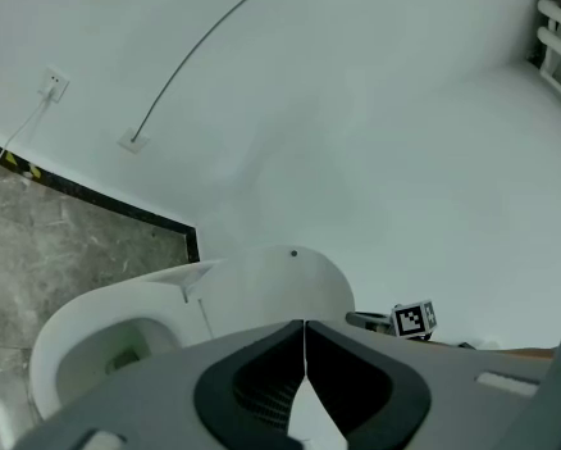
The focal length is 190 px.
(1) Roughly how much farther back than the spot at pixel (299, 60) is the spot at pixel (142, 228)? Tell me briefly.
Solution: 39.6cm farther.
(2) Is the spot at pixel (287, 205) at less than 40cm from the camera?
Solution: no
(3) is the camera less than 38cm away from the spot at pixel (455, 77)
Solution: no
(4) Determine whether the spot at pixel (214, 166) is located at a distance greater than 50cm from the camera.
Solution: yes
(5) nearer the camera? the spot at pixel (232, 245) or the spot at pixel (323, 227)
Answer in a sentence.
Solution: That would be the spot at pixel (323, 227).
(6) How far do you reckon the spot at pixel (299, 60) is from the spot at pixel (455, 77)? Tell me briefly.
Solution: Best guess: 93.1cm.
(7) Measure the straight-line distance from the spot at pixel (214, 166) to the spot at pixel (323, 227). Tell me briefly.
Solution: Estimated: 57.3cm.
